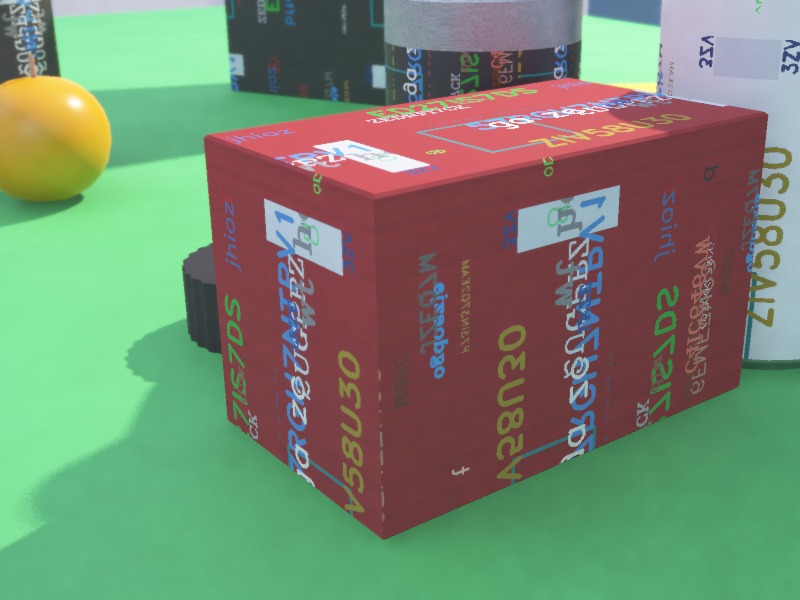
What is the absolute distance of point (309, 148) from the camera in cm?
24.6

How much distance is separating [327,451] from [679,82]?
0.480 ft

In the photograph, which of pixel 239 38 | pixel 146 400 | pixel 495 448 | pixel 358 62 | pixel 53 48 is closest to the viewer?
pixel 495 448

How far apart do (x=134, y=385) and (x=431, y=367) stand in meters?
0.120

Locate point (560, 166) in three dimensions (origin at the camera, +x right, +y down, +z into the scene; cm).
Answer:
(3.6, -3.0, 23.6)

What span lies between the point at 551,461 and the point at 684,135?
86 mm

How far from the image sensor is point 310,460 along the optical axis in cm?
25.5

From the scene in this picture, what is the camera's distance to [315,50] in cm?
72.3

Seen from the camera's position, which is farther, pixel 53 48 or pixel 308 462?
pixel 53 48

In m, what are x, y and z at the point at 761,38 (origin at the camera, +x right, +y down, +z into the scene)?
(0.095, -0.069, 0.280)

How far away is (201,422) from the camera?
0.291 m

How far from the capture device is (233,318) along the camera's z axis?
0.272m

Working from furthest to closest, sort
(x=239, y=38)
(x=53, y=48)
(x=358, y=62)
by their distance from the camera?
(x=239, y=38) > (x=358, y=62) > (x=53, y=48)

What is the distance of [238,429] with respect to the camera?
0.941 feet

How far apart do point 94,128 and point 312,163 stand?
0.934 ft

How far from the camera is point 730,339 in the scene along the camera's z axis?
0.967ft

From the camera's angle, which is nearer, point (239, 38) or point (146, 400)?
point (146, 400)

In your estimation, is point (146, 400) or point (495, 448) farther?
point (146, 400)

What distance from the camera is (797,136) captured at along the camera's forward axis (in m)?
0.286

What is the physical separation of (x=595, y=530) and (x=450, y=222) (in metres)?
0.078

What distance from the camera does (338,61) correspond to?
2.348ft

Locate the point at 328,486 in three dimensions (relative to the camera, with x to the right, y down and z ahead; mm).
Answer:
(-17, 44, 251)

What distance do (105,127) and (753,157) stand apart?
0.319 m
